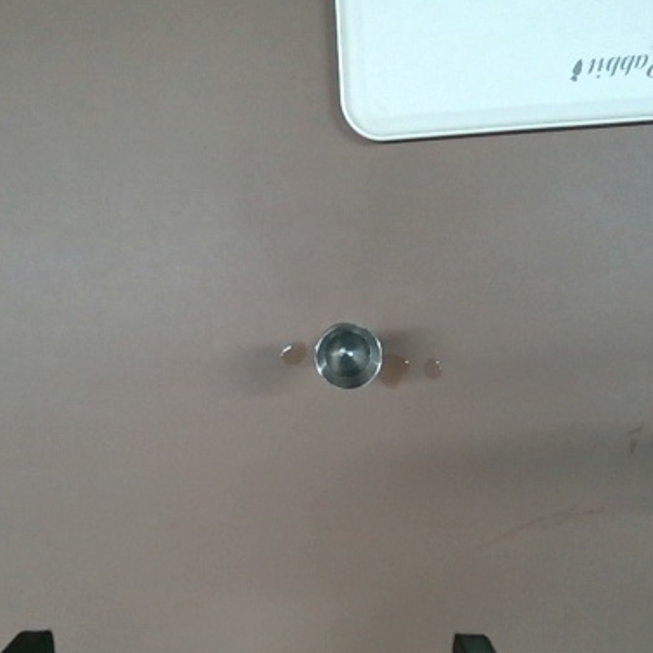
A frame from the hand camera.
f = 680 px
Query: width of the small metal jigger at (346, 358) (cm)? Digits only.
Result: 6.1
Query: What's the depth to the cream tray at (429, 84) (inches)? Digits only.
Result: 21.8
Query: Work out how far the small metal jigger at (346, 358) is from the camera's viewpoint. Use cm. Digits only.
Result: 59.3
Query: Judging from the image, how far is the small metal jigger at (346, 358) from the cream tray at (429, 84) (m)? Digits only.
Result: 0.237
